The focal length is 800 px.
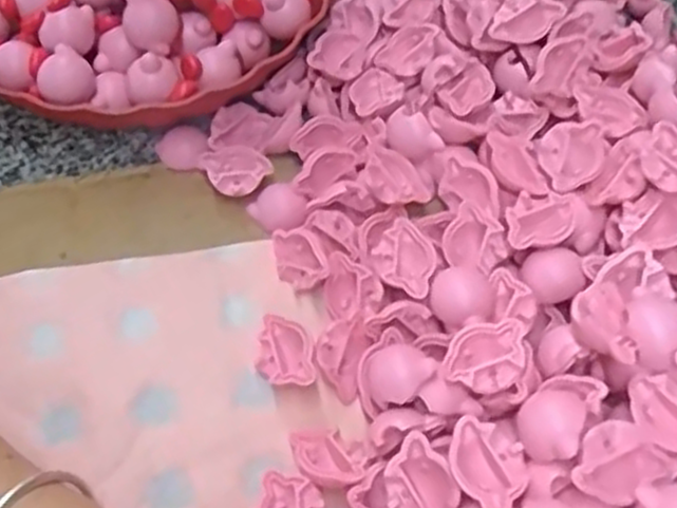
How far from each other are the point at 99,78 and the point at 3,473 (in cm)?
20.6

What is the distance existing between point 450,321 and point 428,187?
77 mm

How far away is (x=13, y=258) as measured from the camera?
14.96 inches

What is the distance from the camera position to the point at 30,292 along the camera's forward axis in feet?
1.225

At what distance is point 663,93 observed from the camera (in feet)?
1.268

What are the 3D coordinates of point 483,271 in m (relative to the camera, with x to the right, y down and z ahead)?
(0.065, 0.007, 0.384)

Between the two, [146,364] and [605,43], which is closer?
[146,364]

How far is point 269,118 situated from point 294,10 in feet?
0.200

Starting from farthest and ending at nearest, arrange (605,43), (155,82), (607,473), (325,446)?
(605,43), (155,82), (325,446), (607,473)

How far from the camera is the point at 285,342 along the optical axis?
0.368m

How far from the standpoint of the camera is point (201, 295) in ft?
1.260

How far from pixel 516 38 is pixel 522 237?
11.9cm

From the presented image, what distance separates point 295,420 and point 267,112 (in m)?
0.171

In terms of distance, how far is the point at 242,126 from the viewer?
1.402 ft

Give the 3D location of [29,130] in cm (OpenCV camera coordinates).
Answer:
(-17.2, -6.8, 42.6)

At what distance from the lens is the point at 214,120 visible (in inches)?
16.46

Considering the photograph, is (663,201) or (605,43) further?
(605,43)

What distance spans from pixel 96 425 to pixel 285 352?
0.290ft

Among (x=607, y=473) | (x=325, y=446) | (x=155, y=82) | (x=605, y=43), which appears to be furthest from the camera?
(x=605, y=43)

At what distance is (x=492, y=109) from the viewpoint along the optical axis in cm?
41.4

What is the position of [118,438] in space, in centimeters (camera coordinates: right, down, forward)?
(-9.5, 7.9, 34.6)

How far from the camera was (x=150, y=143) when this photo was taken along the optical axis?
0.428m
